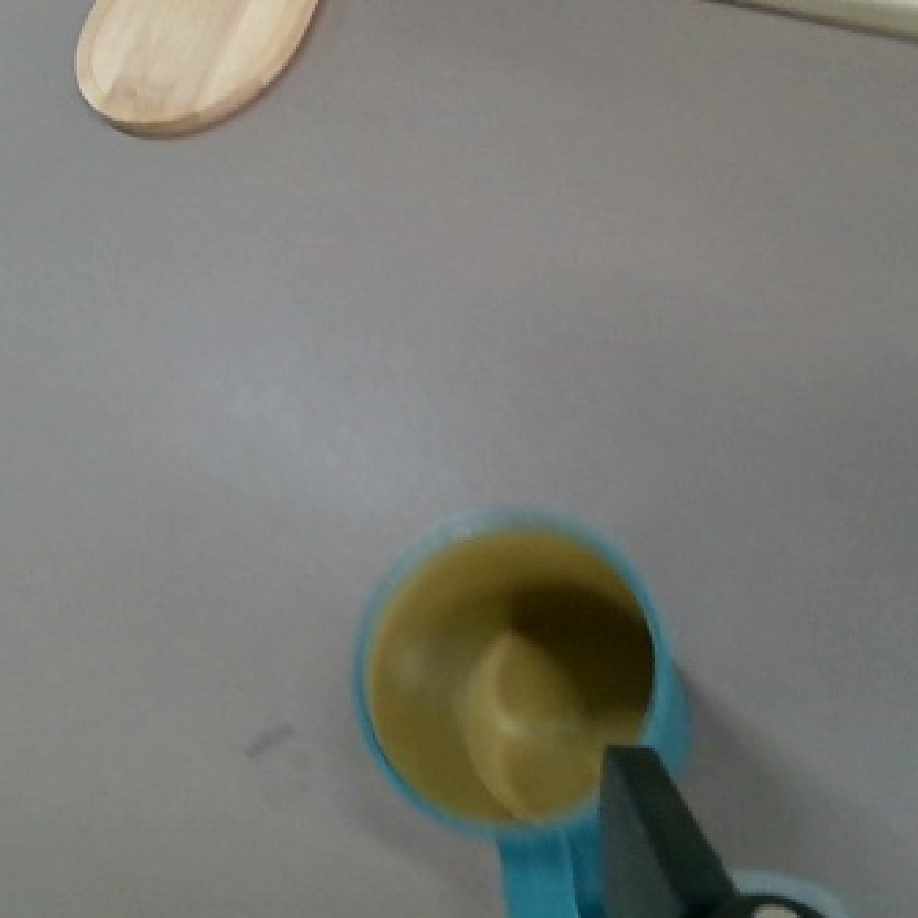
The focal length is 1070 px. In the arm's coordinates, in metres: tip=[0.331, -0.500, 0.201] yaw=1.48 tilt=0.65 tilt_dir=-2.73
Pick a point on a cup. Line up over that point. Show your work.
Cup: at (519, 683)
Where the gripper would land: (485, 855)
Offset right in the image: about -0.006 m (measured in the arm's xy plane; from this camera angle, the point appears right of the landing spot)
Offset up in the image: about 0.061 m
Image right, in the arm's axes = (cos(yaw), sin(yaw)) = (cos(1.48), sin(1.48)) = (0.091, 0.996)
Image up, in the arm's axes = (-sin(yaw), cos(yaw)) = (-0.996, 0.091)
Move = offset right * image right + offset up * image up = -0.006 * (0.091, 0.996) + 0.061 * (-0.996, 0.091) = (-0.061, 0.000) m
New position = tip + move = (0.331, -0.500) + (-0.061, 0.000) = (0.270, -0.500) m
Length of the move = sqrt((-0.061)^2 + 0.000^2) = 0.061 m
Already lined up (within 0.02 m)? 0.061 >= 0.02, so no
